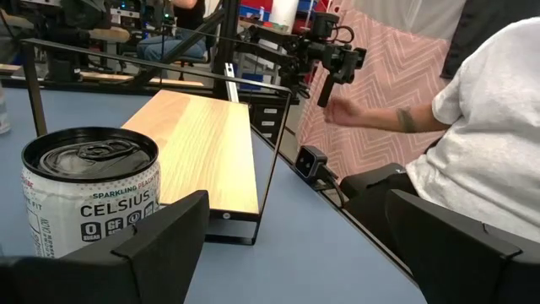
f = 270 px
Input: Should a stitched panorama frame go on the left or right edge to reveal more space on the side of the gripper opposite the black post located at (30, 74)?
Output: right
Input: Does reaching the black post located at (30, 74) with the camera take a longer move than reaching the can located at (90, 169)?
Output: yes
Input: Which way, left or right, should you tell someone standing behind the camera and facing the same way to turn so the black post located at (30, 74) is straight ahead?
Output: left
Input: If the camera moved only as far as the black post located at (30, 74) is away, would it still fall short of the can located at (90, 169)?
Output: no
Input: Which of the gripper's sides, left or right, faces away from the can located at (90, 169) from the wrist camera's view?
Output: right
